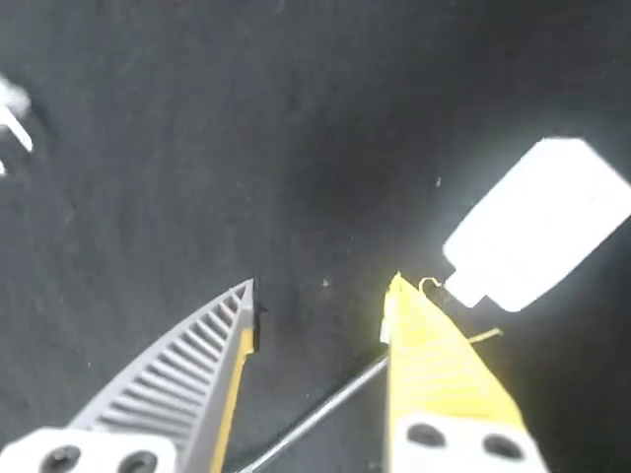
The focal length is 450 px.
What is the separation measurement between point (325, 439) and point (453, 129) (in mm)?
119

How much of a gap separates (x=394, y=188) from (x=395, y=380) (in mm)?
74

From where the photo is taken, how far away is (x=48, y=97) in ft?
0.488

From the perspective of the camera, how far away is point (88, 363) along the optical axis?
167 mm

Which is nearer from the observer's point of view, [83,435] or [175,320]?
[83,435]

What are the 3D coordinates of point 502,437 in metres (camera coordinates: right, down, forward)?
(0.032, 0.034, 0.074)

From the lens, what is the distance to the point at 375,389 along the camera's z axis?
162mm

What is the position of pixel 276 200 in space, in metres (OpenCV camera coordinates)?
(-0.009, -0.010, 0.152)

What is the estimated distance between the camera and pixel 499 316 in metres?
0.155

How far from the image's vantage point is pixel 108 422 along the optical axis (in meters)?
0.078

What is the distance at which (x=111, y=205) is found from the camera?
0.155 meters

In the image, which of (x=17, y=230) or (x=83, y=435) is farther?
(x=17, y=230)

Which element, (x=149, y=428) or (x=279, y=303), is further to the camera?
(x=279, y=303)

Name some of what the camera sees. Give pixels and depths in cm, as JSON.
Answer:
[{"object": "outlet socket", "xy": [540, 236], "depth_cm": 14.8}]

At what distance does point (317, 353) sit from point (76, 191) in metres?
0.101

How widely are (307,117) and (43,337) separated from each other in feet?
0.408

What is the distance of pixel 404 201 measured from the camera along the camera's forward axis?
149 mm

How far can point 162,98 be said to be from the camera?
0.147 m
